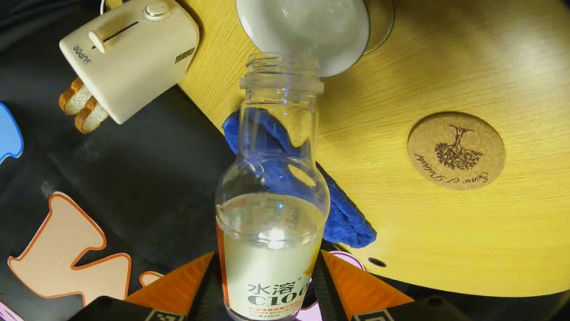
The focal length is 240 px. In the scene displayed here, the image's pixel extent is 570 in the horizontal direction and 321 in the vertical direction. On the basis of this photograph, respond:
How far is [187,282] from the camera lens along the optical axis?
98mm

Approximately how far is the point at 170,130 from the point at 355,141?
0.362m

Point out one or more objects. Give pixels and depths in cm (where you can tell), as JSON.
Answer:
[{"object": "teacup", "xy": [303, 12], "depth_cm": 12.1}, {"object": "water bottle", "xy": [271, 199]}]

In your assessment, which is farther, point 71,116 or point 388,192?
point 71,116

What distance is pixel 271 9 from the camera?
4.91 inches

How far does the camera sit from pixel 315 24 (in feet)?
0.405

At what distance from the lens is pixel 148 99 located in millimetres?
331

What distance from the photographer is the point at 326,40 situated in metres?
0.126

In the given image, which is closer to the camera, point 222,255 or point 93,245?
point 222,255

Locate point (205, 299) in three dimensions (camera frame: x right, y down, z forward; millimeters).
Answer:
(-37, 76, 90)

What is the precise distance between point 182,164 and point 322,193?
39.5cm

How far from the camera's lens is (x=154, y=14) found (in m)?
0.189

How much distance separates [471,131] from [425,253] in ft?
0.981

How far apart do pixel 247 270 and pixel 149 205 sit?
1.223ft

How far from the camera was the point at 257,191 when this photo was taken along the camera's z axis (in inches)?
3.98

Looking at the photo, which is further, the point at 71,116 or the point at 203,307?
the point at 71,116

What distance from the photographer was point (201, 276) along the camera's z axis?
0.106m

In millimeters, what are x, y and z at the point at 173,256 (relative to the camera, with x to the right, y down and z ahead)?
(-216, 216, 388)
